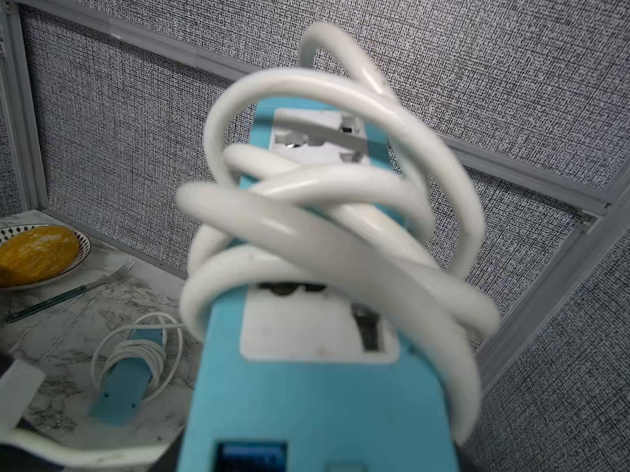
Measured from the camera, the blue power strip located at 313,392 is 5 centimetres away.
Pixel 498,113 lies at roughly 39 centimetres from the camera.
The actual distance between pixel 475,172 and the blue power strip located at 313,392 is close to 47 centimetres.
The segment joining pixel 450,109 and pixel 575,57 has a length of 16 centimetres.
Between pixel 223,236 and pixel 541,350, the greater distance from the camera belongs to pixel 541,350.
Pixel 450,109 is at a depth of 41 centimetres.
